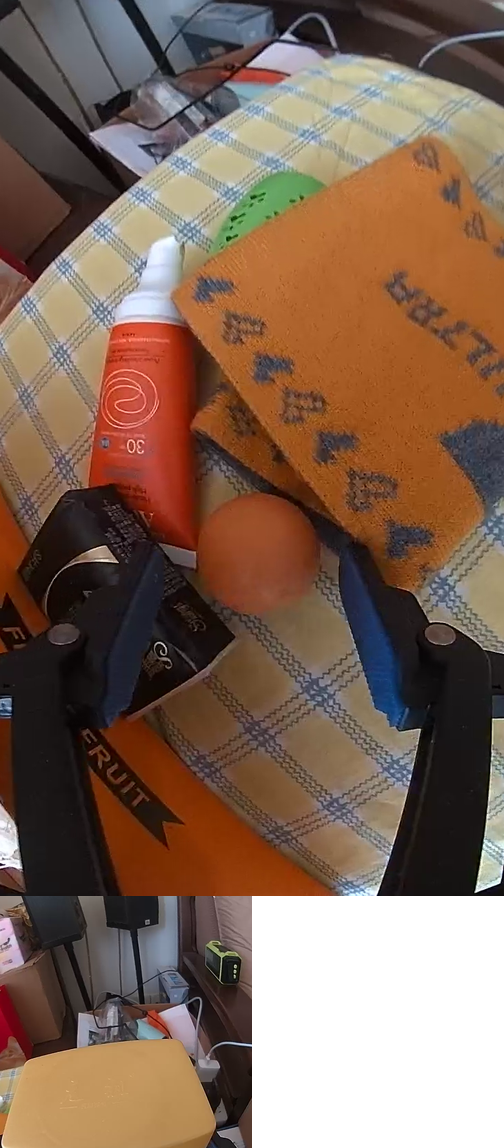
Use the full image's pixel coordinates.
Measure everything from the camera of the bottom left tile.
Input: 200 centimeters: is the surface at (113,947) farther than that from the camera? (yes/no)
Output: no
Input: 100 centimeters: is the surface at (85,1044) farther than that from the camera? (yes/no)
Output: no
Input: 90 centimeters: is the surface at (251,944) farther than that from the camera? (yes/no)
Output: no
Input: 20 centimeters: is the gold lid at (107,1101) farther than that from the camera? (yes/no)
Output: no
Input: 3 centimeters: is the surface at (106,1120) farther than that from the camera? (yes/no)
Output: yes
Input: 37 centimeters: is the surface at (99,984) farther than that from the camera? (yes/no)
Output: yes
